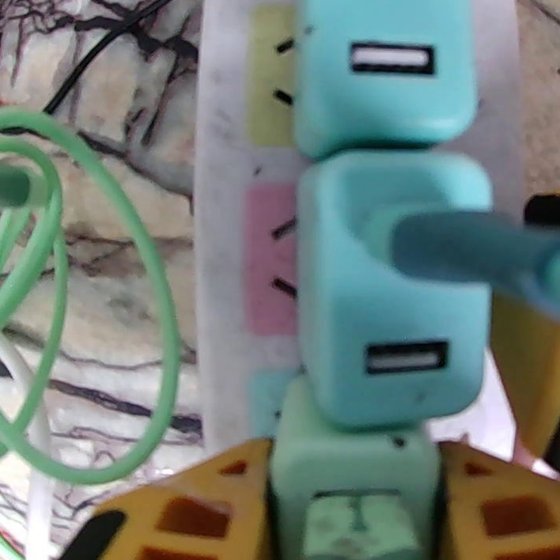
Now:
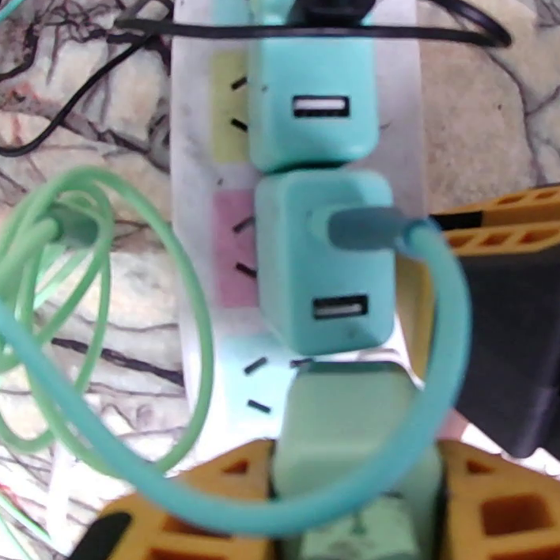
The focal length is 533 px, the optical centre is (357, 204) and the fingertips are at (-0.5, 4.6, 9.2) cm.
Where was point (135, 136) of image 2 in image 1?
[109, 136]
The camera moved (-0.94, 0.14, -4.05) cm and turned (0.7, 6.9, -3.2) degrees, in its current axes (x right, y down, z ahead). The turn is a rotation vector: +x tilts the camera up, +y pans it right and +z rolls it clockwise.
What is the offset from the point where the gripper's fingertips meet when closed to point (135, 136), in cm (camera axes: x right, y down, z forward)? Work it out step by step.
In image 1: (109, 136)
Lens distortion: small
Without the rotation = (109, 136) rotated by (-0.7, -6.9, 3.2) degrees = (31, 122)
Disparity in x = 31 - 135 = -104 px
Pixels from centre = 31 - 357 = -326 px
Depth = (focal length * move right - pixels from centre * move ahead) / disparity = (533 * (-0.94) - (-326) * (-4.05)) / (-104) = (-501.02 - 1320.3) / (-104) = -1821.32 / (-104) = 17.5 cm
Right of the camera ≈ -7.9 cm
Down from the camera ≈ -2.4 cm
From the fingertips = (right, down, depth) - fingertips = (-7.9, -2.4, 17.5) - (-0.5, 4.6, 9.2) = (-7.4, -7.0, 8.3) cm
Between the fingers? no
